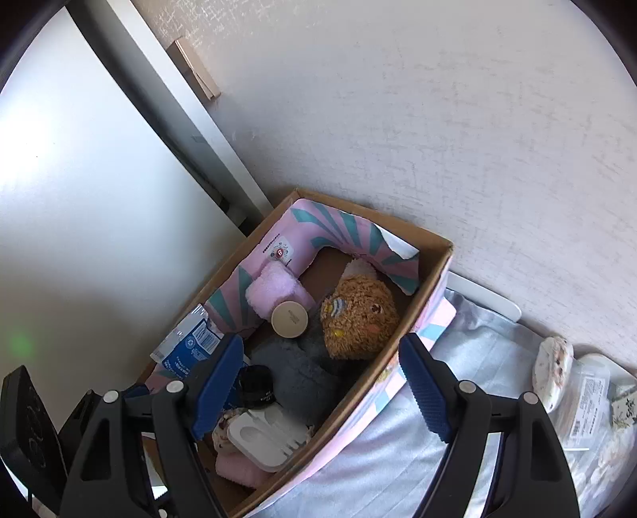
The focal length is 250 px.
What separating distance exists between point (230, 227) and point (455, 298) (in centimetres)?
27.6

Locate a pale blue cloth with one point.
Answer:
(458,359)

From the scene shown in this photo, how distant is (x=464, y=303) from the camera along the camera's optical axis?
20.3 centimetres

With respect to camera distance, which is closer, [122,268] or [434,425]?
[434,425]

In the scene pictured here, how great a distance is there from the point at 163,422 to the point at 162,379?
0.193 m

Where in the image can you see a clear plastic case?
(589, 395)

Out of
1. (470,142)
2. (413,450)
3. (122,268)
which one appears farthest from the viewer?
(122,268)

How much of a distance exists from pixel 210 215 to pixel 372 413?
28.0 centimetres

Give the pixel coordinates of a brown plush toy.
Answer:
[360,315]

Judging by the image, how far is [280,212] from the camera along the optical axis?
23.3cm

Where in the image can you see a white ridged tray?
(265, 438)

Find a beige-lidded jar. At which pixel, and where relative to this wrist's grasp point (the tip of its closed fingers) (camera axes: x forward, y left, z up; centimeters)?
[290,319], offset (7.9, 2.6, -1.0)

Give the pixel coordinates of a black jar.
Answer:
(257,389)

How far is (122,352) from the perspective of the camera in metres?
0.232

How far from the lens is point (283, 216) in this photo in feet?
0.768

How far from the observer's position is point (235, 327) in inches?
9.33

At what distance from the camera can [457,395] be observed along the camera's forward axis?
6.3 centimetres

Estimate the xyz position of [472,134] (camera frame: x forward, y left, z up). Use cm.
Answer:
(9.8, -8.3, 7.1)

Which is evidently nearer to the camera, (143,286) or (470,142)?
(470,142)

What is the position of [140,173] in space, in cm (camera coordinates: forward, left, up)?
(20.0, 19.4, 10.1)

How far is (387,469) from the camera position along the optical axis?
15.5 centimetres

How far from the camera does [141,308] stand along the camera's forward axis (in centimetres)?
24.4

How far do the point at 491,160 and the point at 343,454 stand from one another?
256mm
